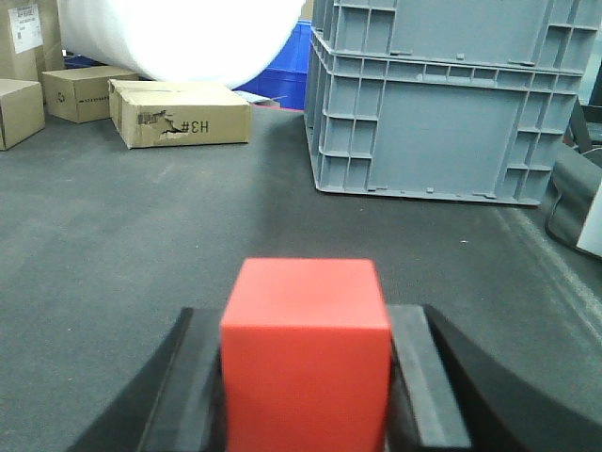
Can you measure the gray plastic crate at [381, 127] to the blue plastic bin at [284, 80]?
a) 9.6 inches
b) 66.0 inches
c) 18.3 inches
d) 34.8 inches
d) 34.8 inches
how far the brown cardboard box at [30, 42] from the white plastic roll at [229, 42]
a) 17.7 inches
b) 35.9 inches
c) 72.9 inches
a) 17.7 inches
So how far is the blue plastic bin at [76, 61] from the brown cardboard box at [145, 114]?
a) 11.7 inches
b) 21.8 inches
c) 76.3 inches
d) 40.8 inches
b) 21.8 inches
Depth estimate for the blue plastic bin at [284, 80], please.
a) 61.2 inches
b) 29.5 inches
a) 61.2 inches
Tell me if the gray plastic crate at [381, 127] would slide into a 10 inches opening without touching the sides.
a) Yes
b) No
a) Yes
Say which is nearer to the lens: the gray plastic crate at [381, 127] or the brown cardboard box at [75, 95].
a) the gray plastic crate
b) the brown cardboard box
a) the gray plastic crate
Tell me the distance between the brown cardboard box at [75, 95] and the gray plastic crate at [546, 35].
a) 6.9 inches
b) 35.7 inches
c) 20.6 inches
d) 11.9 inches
b) 35.7 inches
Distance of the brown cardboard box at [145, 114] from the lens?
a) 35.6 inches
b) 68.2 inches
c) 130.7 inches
a) 35.6 inches
